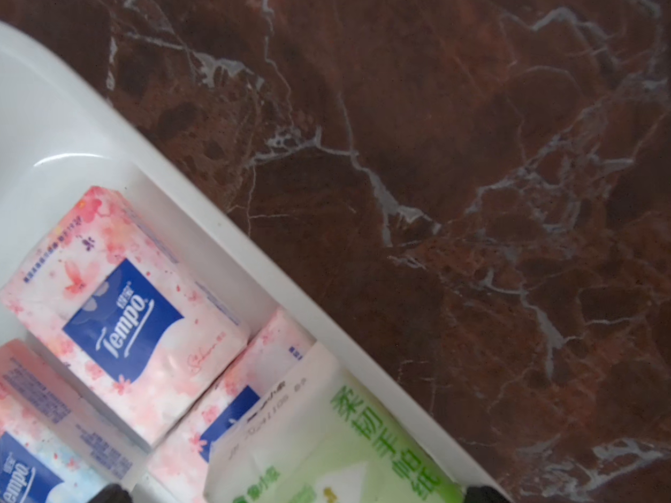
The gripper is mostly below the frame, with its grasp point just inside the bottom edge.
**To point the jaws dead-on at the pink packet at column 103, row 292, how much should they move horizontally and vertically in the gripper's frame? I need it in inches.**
2.6 to the left and 1.3 up

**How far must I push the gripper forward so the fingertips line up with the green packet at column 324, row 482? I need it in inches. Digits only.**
0.2

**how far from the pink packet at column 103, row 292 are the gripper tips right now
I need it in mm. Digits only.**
89

